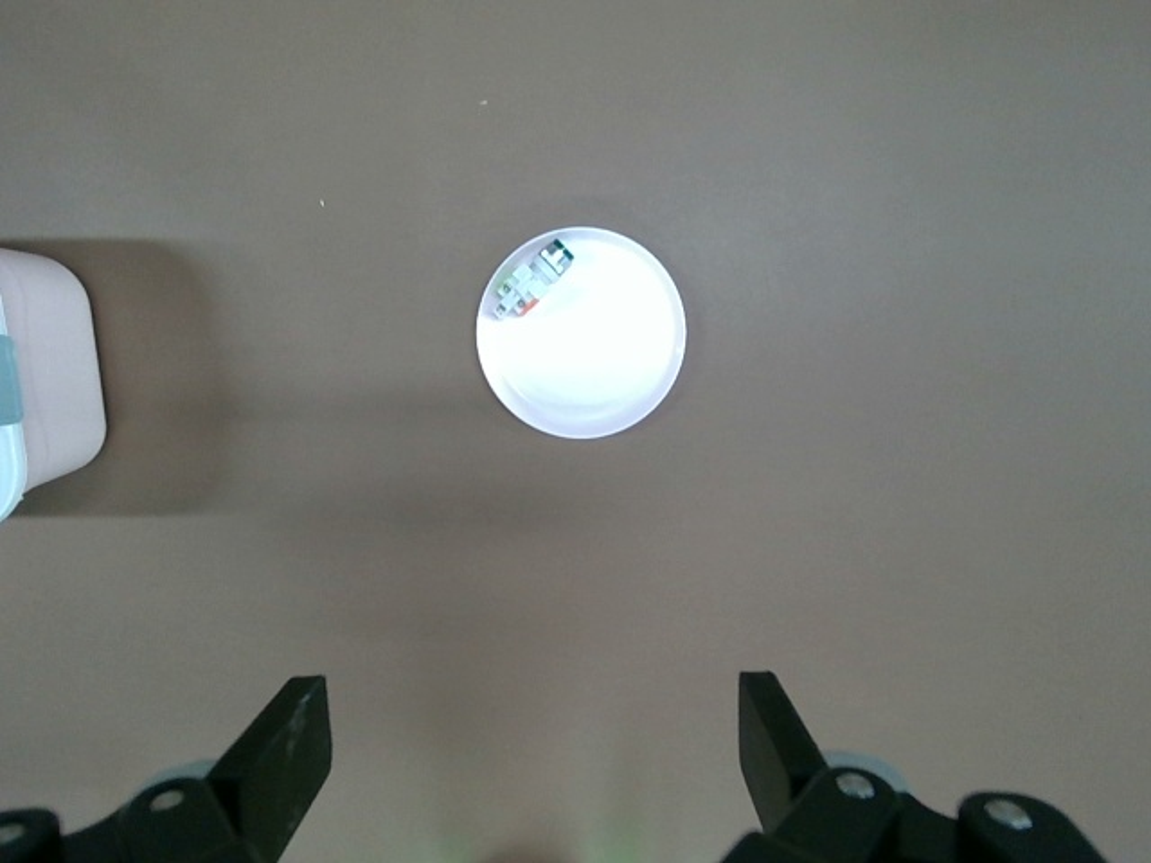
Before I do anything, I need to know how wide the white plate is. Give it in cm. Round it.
18 centimetres.
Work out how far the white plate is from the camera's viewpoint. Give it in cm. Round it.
63 centimetres.
